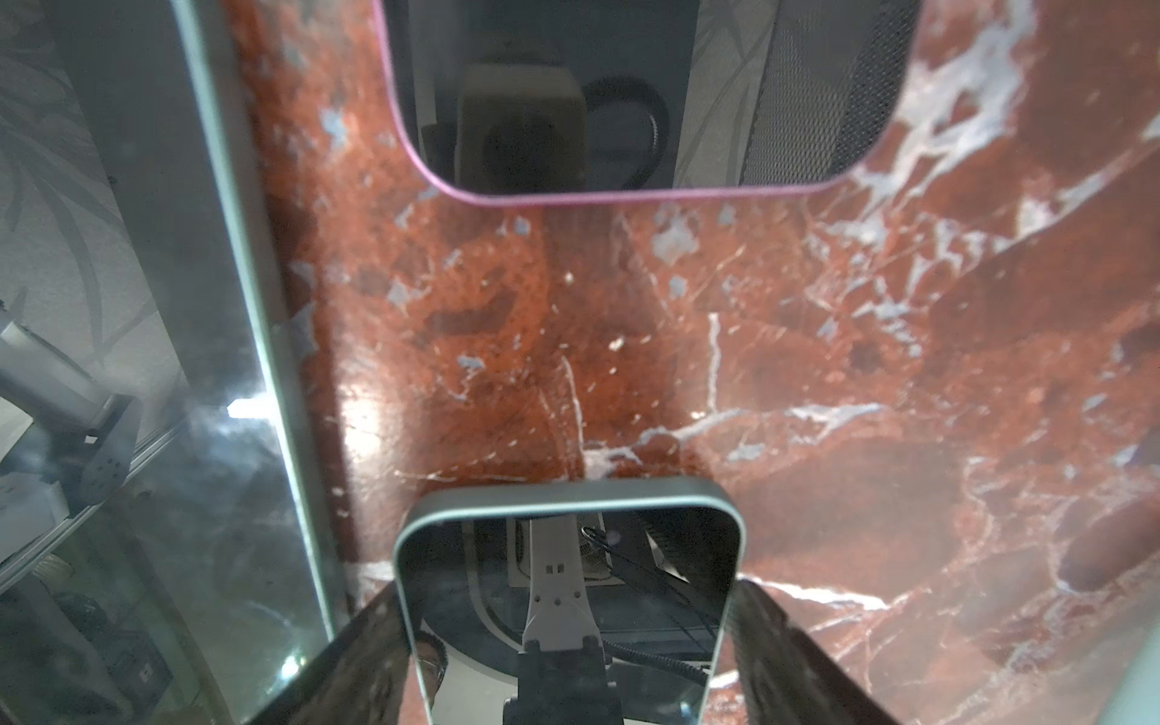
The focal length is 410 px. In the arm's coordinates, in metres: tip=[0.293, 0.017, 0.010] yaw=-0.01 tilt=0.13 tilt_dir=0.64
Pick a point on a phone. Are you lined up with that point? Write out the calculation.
Phone: at (683, 74)
Spot straight below the gripper: (569, 598)
Error right in the picture ≈ 0.014 m
Error up in the picture ≈ 0.096 m
Picture right, in the arm's axes = (cos(yaw), sin(yaw)) = (cos(-0.01), sin(-0.01)) = (1.000, -0.010)
Picture up, in the arm's axes = (-sin(yaw), cos(yaw)) = (0.010, 1.000)
Move = error right · picture right + error up · picture up = 0.014 · (1.000, -0.010) + 0.096 · (0.010, 1.000) = (0.015, 0.096) m
Target = tip + move = (0.293, 0.017) + (0.015, 0.096) = (0.308, 0.113) m
Length of the move = √(0.015² + 0.096²) = 0.097 m
Lined up (within 0.02 m)? 0.097 ≥ 0.02, so no
